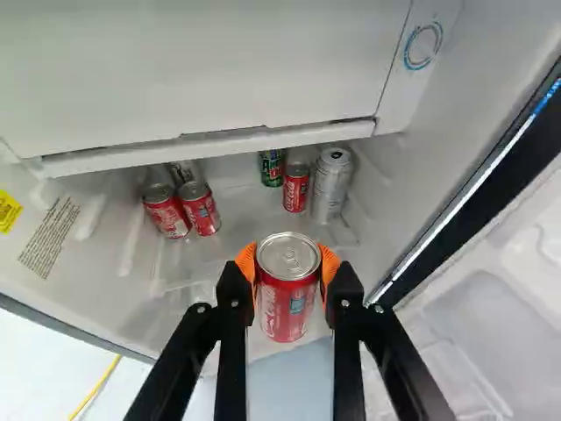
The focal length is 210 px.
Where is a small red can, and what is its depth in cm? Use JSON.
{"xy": [195, 195], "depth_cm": 37.0}
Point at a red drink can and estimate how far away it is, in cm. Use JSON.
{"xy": [162, 205], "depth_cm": 35.9}
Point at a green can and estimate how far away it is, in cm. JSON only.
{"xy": [272, 160], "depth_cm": 47.8}
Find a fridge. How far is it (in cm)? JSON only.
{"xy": [435, 89], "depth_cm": 21.4}
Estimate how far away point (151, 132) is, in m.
0.177
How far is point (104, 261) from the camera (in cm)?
25.9
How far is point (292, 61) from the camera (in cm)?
16.9
